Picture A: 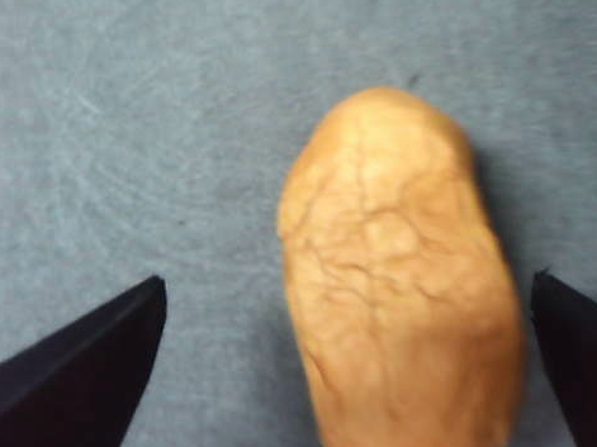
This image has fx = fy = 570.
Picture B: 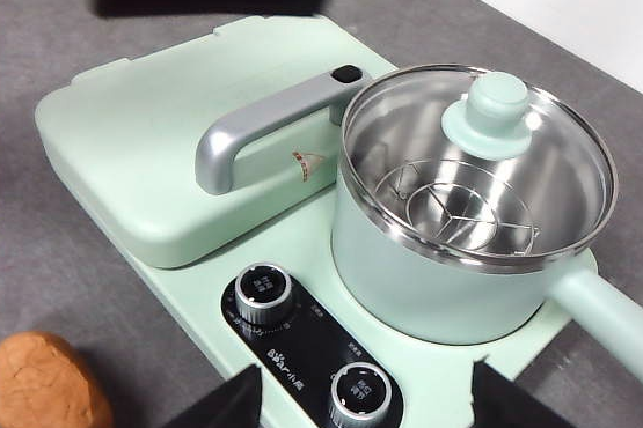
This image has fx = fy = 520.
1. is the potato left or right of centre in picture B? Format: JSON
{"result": "left"}
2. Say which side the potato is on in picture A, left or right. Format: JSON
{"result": "right"}
